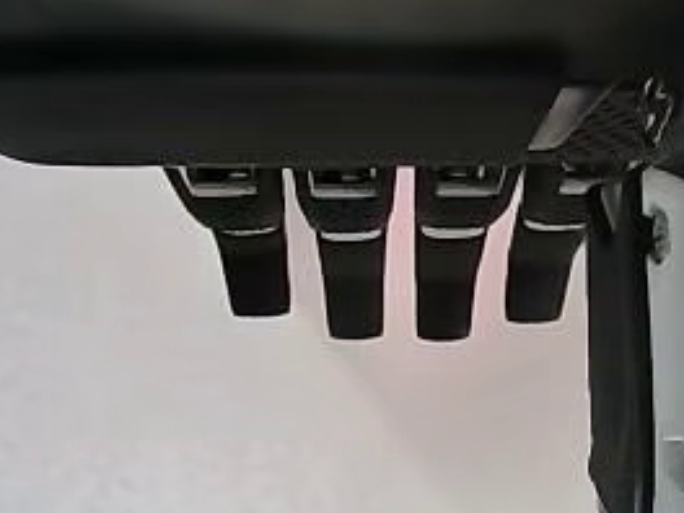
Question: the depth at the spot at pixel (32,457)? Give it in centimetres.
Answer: 63

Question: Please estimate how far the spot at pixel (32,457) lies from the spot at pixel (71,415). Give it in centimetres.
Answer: 5

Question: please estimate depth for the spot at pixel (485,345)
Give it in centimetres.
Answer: 103

